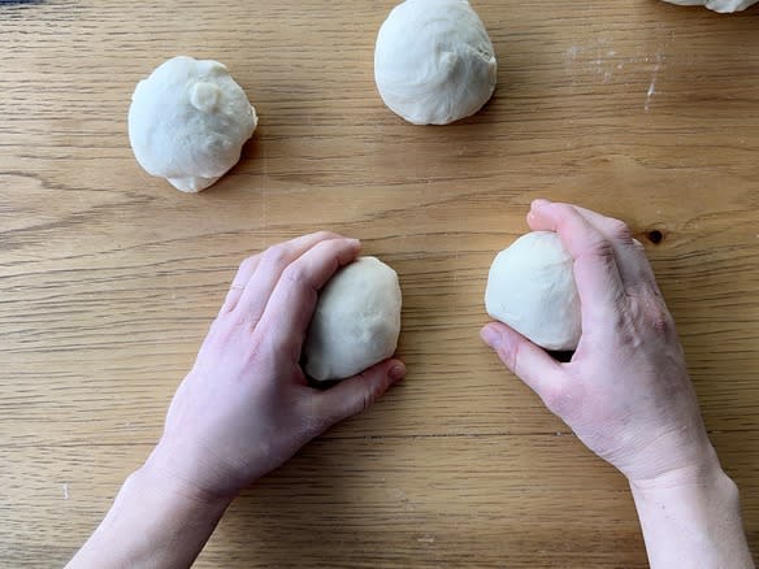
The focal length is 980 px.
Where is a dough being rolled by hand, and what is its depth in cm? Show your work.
Position in the image: (354, 321)
Edge pixels: (322, 379), (385, 264)
Apparent size = sqrt((385 - 322)^2 + (379 - 264)^2) = 131 px
Real size: about 7.3 cm
Distance = focal length * real size / apparent size = 980 * 7.3 / 131 = 54.6 cm
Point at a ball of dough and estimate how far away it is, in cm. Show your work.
Position in the image: (190, 122)
Edge pixels: (180, 189), (199, 60)
Apparent size = sqrt((199 - 180)^2 + (189 - 60)^2) = 130 px
Real size: about 7.4 cm
Distance = focal length * real size / apparent size = 980 * 7.4 / 130 = 55.8 cm
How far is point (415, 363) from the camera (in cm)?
57.3
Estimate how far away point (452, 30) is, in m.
0.55
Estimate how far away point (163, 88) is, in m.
0.56
